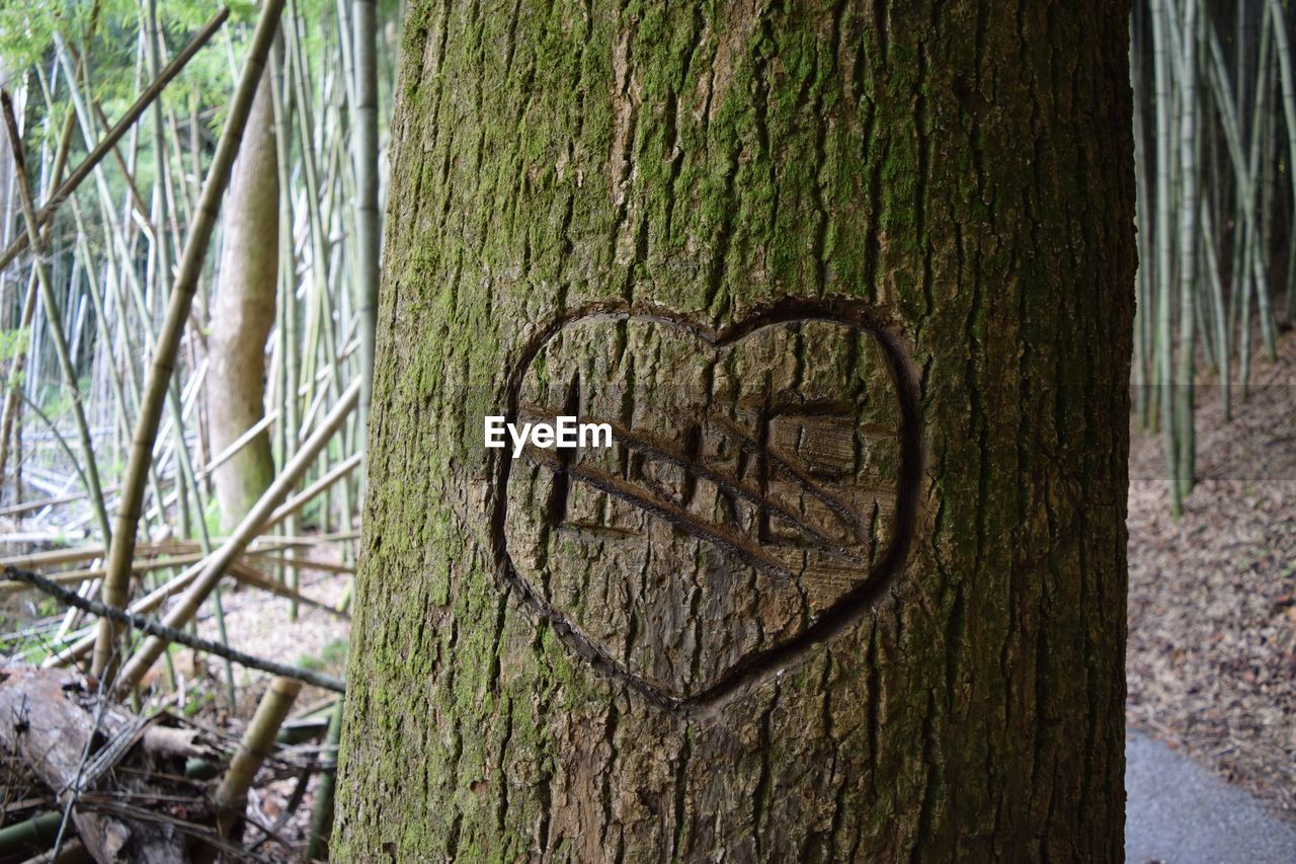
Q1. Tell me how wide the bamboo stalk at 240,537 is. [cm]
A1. approximately 5.0 cm

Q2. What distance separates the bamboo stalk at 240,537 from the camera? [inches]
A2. approximately 147.2 in

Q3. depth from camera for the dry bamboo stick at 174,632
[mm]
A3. approximately 3377 mm

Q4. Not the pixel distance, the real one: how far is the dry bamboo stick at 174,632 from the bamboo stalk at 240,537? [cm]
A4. approximately 41.6 cm

